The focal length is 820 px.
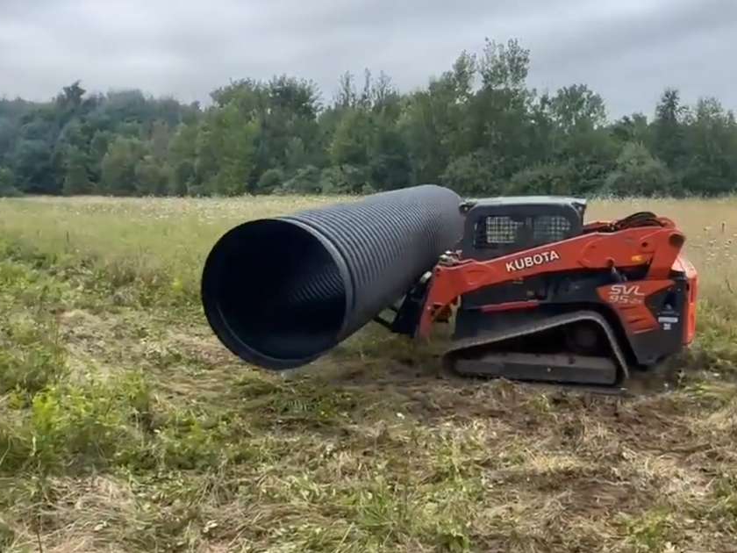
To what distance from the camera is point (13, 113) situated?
3070 cm

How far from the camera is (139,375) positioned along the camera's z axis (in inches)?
229

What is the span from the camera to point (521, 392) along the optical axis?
5962mm

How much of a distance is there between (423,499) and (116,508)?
4.94 ft

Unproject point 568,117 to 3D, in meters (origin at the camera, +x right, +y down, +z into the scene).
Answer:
(11.50, -9.13, 46.70)

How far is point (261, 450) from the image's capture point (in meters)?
4.75

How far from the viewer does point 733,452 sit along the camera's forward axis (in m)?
4.80

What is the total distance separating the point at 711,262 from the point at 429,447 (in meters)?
6.50

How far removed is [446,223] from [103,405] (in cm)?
441

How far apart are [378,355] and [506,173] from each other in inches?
1514

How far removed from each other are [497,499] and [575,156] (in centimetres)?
4230

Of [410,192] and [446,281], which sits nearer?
[446,281]

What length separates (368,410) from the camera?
220 inches

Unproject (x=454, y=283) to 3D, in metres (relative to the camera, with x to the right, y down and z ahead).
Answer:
(0.69, 0.06, 6.47)

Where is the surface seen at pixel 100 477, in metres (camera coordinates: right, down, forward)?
(-1.40, 1.05, 4.31)

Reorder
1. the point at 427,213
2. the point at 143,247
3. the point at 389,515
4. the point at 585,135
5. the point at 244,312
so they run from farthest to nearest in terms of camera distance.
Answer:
the point at 585,135, the point at 143,247, the point at 427,213, the point at 244,312, the point at 389,515

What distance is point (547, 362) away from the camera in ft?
20.8

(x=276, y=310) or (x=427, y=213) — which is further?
(x=427, y=213)

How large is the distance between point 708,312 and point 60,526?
239 inches

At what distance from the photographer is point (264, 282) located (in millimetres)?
6394

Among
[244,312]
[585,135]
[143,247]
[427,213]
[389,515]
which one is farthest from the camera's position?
[585,135]

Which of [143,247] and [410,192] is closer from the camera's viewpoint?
[410,192]

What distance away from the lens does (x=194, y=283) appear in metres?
9.38
